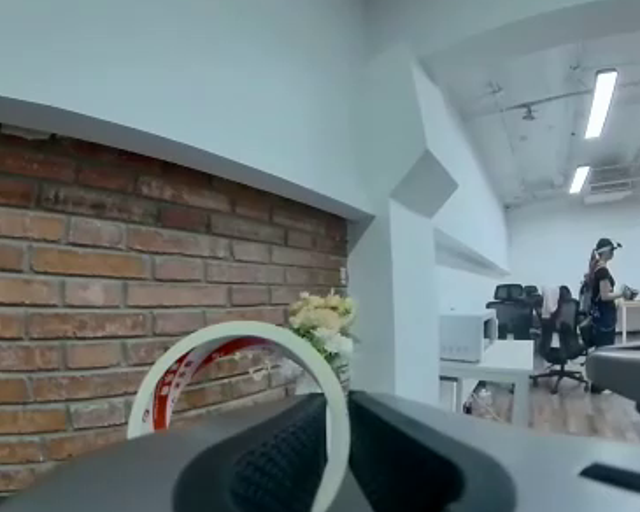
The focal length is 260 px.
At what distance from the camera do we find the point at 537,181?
344.3cm

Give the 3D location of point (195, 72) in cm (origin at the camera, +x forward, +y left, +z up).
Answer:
(41.3, 22.9, 33.8)

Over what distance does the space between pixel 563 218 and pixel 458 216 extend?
3.939 m

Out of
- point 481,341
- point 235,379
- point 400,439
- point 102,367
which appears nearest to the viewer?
point 400,439

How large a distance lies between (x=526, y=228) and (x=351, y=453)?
210.21 inches

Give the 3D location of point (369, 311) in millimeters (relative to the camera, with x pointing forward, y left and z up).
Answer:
(830, -158, -178)

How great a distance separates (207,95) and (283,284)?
460mm

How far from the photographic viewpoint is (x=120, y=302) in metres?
0.401

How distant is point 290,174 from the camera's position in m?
0.568

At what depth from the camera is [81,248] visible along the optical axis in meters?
0.361

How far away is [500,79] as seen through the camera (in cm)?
168.4

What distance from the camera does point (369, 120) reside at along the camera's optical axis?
2.848 ft

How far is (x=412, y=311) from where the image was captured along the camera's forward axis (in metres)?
0.854

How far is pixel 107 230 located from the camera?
396 millimetres

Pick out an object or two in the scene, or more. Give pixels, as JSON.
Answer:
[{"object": "ring", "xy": [230, 334]}]

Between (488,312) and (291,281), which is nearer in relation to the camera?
(291,281)

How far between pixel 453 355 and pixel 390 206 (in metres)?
0.833

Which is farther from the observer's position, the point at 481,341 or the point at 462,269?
the point at 462,269
